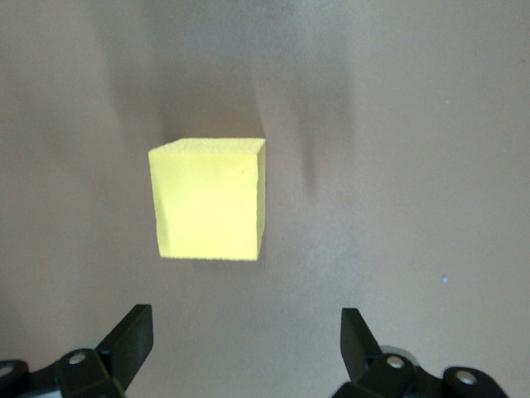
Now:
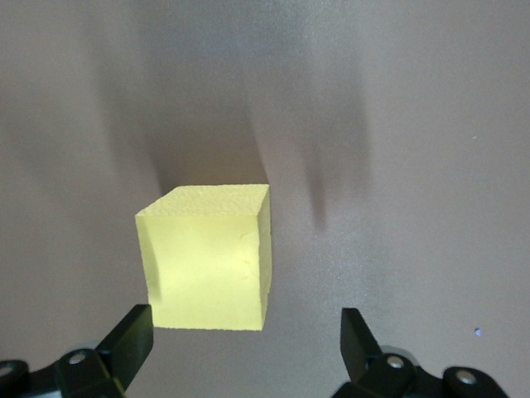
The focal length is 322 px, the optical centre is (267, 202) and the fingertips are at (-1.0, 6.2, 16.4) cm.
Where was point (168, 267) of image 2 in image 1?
[176, 200]
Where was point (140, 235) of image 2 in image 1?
[152, 170]
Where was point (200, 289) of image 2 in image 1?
[203, 221]
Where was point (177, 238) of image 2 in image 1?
[185, 173]
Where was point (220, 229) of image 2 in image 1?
[224, 165]
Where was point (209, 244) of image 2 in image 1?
[214, 179]
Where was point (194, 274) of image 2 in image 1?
[198, 207]
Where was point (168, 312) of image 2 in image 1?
[173, 242]
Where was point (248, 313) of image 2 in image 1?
[245, 243]
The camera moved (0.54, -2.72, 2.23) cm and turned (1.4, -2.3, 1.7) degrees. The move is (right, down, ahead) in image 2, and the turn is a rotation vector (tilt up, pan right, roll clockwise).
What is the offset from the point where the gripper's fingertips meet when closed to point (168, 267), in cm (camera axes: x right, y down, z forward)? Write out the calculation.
Same point in image 1: (176, 200)
Lens distortion: small
With the camera's turn undone = (176, 200) rotated by (-1.4, 2.3, -1.7) degrees = (190, 210)
Disparity in y = 210 - 267 = -57 px
Pixels from centre = 210 - 202 = 8 px
Depth = (focal length * move down - pixels from centre * move ahead) / disparity = (322 * (-2.72) - 8 * 2.23) / (-57) = (-875.84 - 17.84) / (-57) = -893.68 / (-57) = 15.7 cm
Right of the camera = (x - centre x) * depth / focal length = (168 - 267) * 15.7 / 322 = -4.8 cm
Down from the camera = (y - centre y) * depth / focal length = (267 - 202) * 15.7 / 322 = 3.2 cm
From the fingertips = (right, down, depth) - fingertips = (-4.8, 3.2, 15.7) - (-1.0, 6.2, 16.4) = (-3.8, -3.0, -0.7) cm
Would the fingertips close on that exact spot? no
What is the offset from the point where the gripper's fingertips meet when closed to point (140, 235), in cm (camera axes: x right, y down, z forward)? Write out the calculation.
Same point in image 1: (152, 170)
Lens distortion: small
With the camera's turn undone = (152, 170) rotated by (-1.4, 2.3, -1.7) degrees = (166, 181)
Disparity in y = 181 - 235 = -54 px
Pixels from centre = 181 - 202 = -21 px
Depth = (focal length * move down - pixels from centre * move ahead) / disparity = (322 * (-2.72) - (-21) * 2.23) / (-54) = (-875.84 - (-46.83)) / (-54) = -829.01 / (-54) = 15.4 cm
Right of the camera = (x - centre x) * depth / focal length = (140 - 267) * 15.4 / 322 = -6.1 cm
Down from the camera = (y - centre y) * depth / focal length = (235 - 202) * 15.4 / 322 = 1.6 cm
From the fingertips = (right, down, depth) - fingertips = (-6.1, 1.6, 15.4) - (-1.0, 6.2, 16.4) = (-5.1, -4.6, -1.0) cm
Would the fingertips close on that exact spot? no
